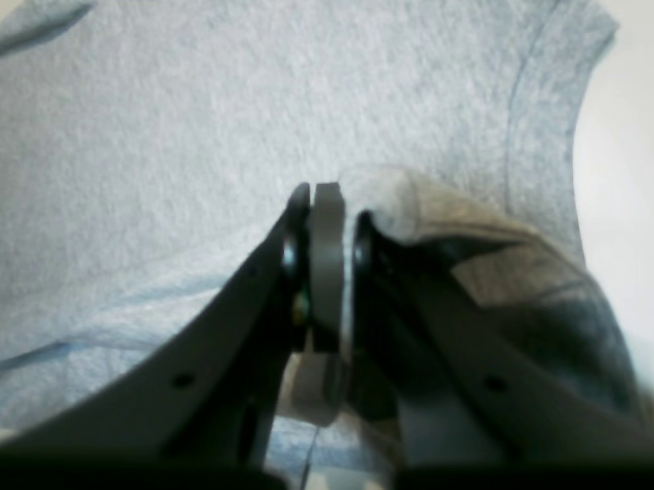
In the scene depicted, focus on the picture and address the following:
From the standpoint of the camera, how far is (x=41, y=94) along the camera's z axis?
0.283 m

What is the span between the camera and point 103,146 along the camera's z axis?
24.7cm

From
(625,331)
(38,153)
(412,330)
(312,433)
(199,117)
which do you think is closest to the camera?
(412,330)

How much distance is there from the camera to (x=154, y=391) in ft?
0.182

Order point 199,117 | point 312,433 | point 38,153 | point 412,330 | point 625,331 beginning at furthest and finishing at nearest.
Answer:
point 38,153, point 199,117, point 312,433, point 625,331, point 412,330

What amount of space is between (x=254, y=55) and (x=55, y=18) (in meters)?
0.177

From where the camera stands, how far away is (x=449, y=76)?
0.151 metres

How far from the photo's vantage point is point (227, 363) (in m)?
0.061

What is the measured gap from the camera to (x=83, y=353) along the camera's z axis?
0.226 meters

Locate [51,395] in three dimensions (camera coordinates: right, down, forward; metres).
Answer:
(-0.165, 0.090, 0.238)

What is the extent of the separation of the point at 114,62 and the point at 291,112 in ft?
0.465

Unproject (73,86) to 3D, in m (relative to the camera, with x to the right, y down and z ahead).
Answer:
(-0.170, -0.107, 0.265)

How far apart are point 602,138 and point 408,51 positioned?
3.15 inches

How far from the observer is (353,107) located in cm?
17.0

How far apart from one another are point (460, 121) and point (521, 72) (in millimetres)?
27

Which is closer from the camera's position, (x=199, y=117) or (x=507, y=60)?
(x=507, y=60)

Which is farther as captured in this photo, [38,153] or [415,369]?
[38,153]

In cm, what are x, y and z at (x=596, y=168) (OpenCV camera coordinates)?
(9.1, -2.6, 12.9)

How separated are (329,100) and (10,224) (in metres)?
0.270

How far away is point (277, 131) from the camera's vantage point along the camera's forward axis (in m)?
0.187

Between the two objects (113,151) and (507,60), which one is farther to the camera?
(113,151)

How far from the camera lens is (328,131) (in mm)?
175

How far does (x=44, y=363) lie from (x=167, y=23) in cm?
21.6
